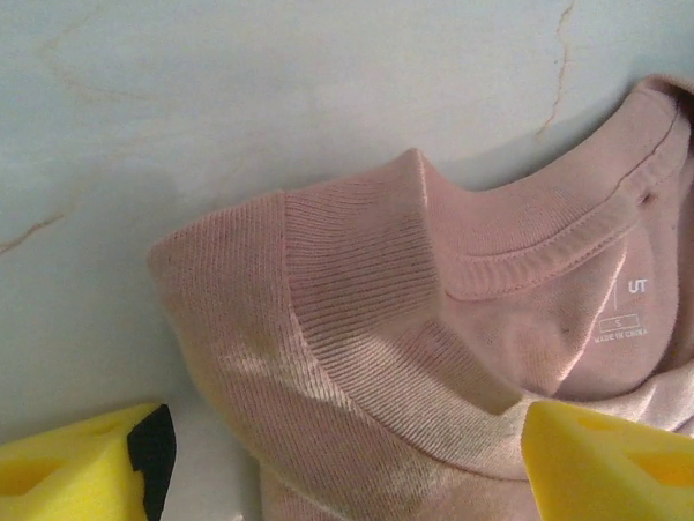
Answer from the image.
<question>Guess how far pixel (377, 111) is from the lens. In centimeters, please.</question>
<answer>Pixel (377, 111) sits about 11.0 cm away.</answer>
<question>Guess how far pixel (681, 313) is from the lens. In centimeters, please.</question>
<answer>Pixel (681, 313) sits about 14.2 cm away.</answer>
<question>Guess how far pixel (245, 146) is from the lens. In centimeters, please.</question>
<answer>Pixel (245, 146) sits about 9.5 cm away.</answer>
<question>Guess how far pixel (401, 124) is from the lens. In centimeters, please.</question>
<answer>Pixel (401, 124) sits about 11.4 cm away.</answer>
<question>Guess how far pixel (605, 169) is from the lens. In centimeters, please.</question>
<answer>Pixel (605, 169) sits about 13.7 cm away.</answer>
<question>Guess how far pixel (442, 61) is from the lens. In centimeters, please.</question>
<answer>Pixel (442, 61) sits about 11.9 cm away.</answer>
